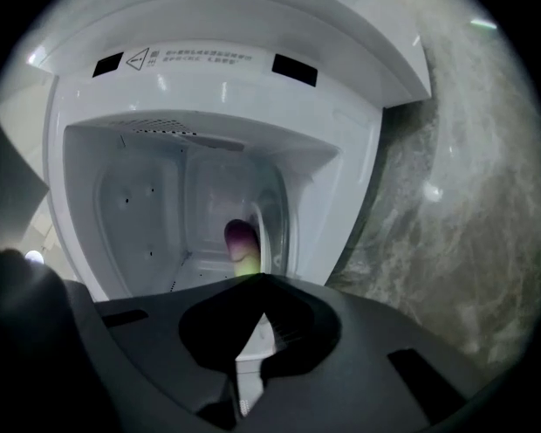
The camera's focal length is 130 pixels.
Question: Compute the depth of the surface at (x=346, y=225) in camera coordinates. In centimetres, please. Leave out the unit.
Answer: 8.5

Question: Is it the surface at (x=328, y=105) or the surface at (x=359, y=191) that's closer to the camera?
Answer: surface at (x=328, y=105)

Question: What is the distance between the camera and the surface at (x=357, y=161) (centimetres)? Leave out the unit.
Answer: 6.8

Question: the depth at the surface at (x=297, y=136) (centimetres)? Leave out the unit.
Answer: 6.3

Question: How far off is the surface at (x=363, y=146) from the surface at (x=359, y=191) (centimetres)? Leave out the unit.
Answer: 2.9

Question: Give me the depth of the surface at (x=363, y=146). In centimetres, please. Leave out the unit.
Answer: 6.5

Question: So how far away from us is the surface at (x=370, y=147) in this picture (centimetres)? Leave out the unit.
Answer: 6.6

